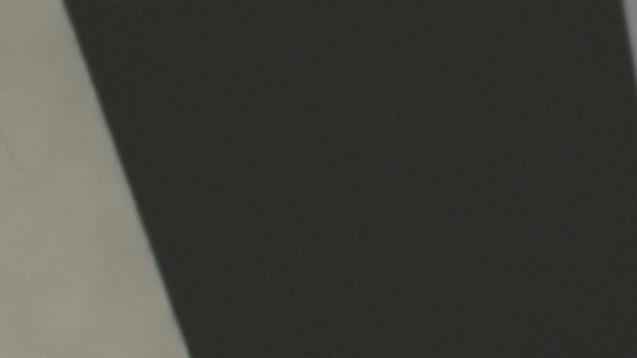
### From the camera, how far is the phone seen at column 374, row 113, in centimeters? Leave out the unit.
16.9

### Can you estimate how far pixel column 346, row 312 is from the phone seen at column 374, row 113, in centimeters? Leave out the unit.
3.1

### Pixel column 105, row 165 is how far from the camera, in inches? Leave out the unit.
7.5

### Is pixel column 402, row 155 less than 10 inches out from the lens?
yep

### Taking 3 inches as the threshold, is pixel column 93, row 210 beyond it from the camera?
yep

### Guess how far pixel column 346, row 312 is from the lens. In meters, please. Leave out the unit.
0.183

